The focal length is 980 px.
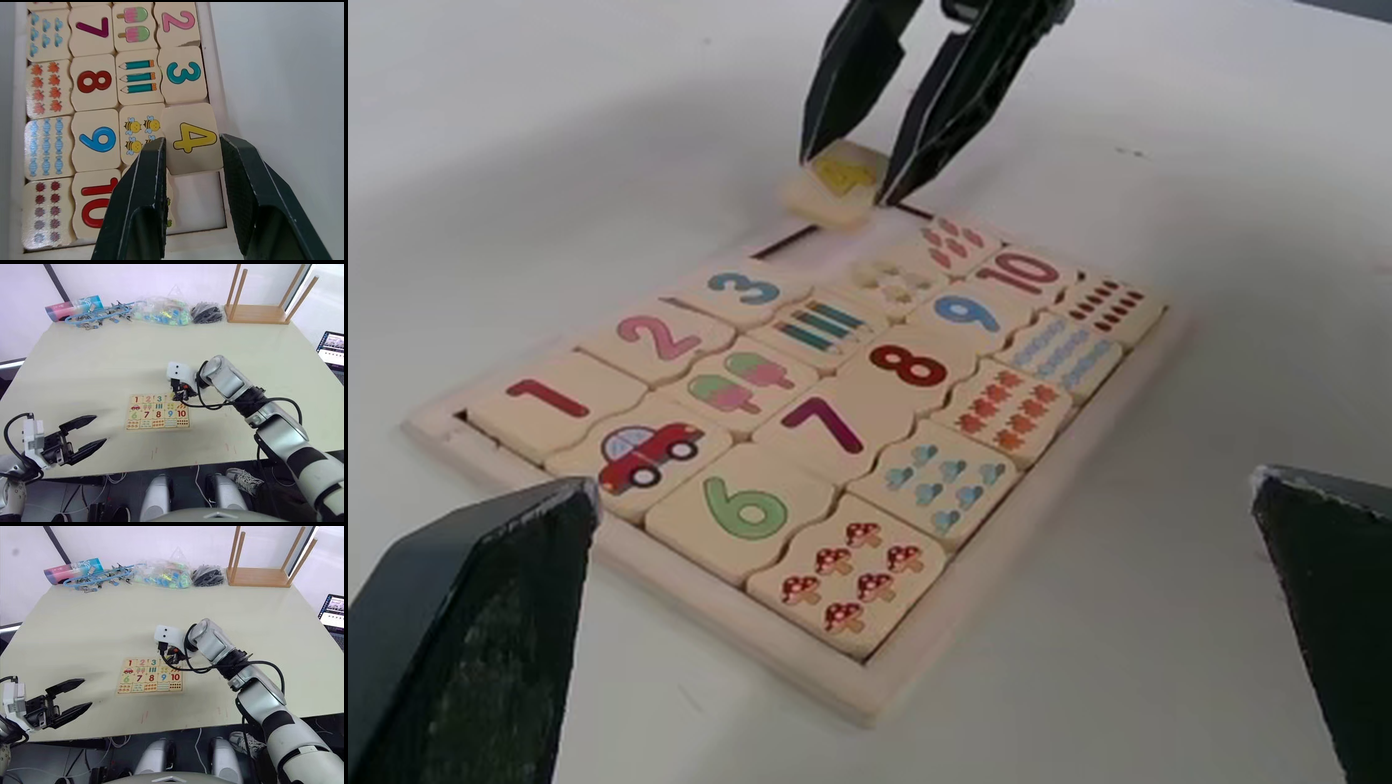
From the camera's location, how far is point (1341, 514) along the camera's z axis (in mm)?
88

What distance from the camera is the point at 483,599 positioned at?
70 millimetres

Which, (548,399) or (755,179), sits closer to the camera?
(548,399)

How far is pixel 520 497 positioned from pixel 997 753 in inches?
4.30

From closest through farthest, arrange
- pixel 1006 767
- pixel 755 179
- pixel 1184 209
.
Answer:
1. pixel 1006 767
2. pixel 755 179
3. pixel 1184 209

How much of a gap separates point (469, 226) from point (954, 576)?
18.8cm

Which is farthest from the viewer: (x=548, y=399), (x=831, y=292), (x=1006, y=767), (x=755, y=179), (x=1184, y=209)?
(x=1184, y=209)

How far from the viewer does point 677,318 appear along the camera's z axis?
26.2 cm

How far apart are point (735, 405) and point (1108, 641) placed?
0.099 m

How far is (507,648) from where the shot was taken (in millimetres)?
74

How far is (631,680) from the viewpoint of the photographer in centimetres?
16.7

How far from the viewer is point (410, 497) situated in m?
0.194

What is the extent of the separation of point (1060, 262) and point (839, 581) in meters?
0.174

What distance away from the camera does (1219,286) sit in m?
0.340

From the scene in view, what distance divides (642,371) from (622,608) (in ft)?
0.247

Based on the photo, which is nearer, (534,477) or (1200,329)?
(534,477)

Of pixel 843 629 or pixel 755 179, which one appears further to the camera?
pixel 755 179

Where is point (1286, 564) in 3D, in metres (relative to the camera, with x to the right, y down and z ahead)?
(0.041, 0.017, 0.096)

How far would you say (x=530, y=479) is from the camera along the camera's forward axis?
20.3 centimetres

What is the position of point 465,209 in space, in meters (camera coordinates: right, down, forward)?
(-0.127, -0.057, 0.301)

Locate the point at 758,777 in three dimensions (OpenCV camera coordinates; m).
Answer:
(-0.018, 0.062, 0.156)

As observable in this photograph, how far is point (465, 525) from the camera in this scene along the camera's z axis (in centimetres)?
7.7

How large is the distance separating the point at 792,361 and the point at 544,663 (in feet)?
0.565
